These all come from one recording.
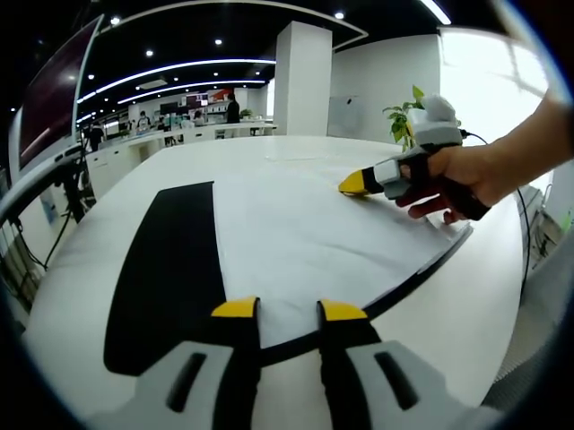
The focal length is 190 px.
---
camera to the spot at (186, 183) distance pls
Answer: 32.9 cm
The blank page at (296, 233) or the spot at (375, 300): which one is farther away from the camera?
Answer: the blank page at (296, 233)
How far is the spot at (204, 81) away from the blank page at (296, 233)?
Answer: 726.4 cm
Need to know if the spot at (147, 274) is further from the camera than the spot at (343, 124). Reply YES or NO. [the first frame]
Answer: NO
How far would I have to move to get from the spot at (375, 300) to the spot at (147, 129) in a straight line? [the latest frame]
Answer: 612.8 cm
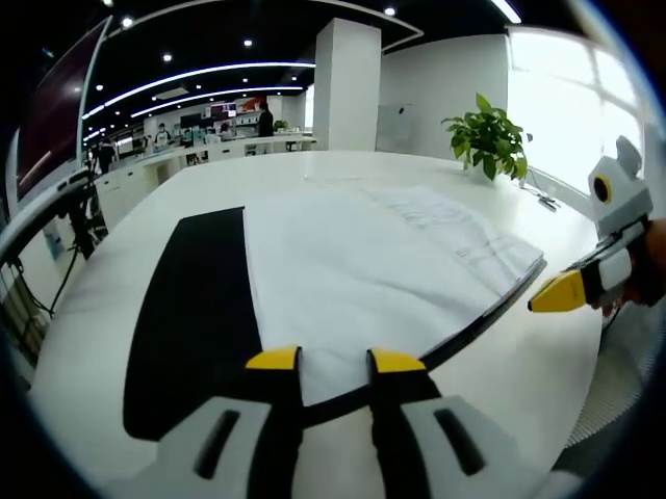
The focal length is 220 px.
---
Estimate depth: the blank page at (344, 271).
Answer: 18.8 cm
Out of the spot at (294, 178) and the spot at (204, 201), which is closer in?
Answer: the spot at (204, 201)
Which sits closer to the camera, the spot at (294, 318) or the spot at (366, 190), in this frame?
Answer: the spot at (294, 318)
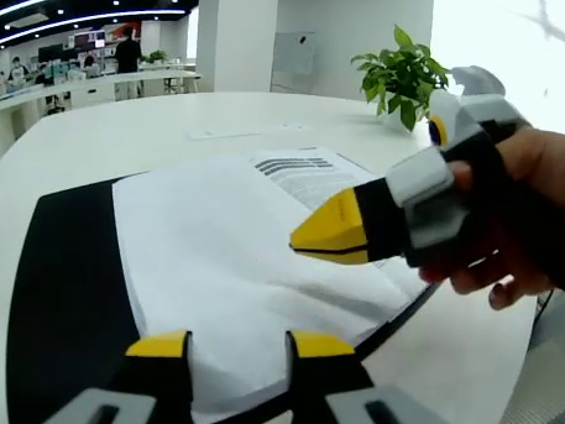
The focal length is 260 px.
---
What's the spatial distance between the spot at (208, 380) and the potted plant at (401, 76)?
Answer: 90.6 cm
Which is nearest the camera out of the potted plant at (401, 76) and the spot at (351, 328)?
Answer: the spot at (351, 328)
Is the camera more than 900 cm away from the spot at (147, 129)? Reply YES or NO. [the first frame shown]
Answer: NO
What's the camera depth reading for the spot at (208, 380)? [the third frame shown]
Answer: 12.0 cm
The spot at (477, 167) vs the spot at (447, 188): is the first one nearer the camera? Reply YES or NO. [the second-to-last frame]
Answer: NO
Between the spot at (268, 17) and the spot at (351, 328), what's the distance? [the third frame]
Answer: 317.5 cm
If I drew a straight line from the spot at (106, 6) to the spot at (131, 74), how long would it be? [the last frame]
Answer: 439.8 cm
